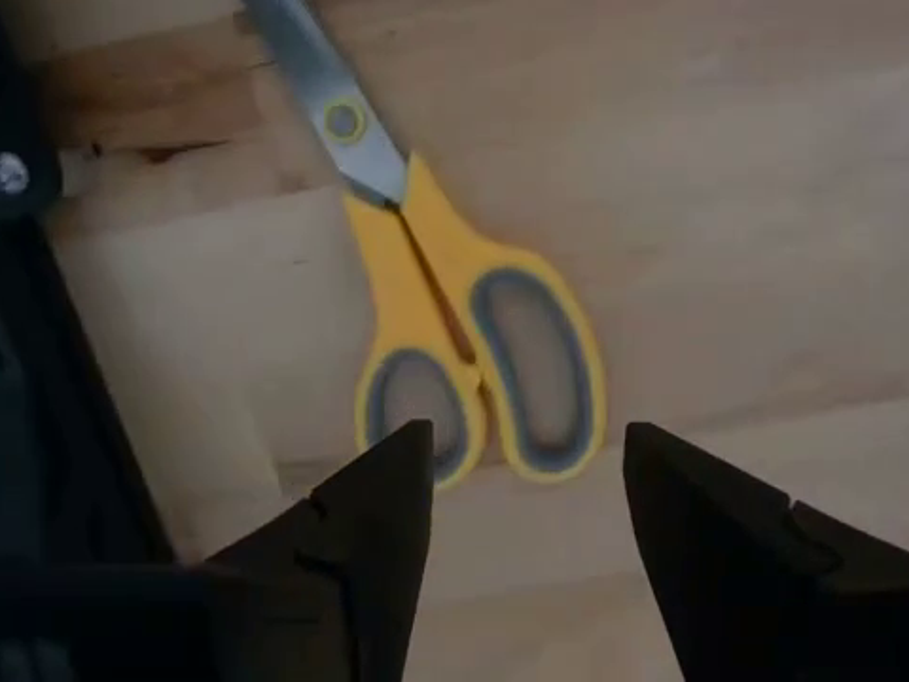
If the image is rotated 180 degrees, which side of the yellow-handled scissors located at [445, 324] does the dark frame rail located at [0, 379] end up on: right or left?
Right
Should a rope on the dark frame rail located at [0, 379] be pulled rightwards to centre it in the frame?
Yes
